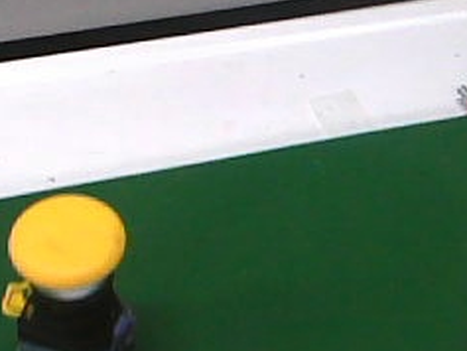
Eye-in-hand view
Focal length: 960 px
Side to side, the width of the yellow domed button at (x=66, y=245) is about 3.8 cm.
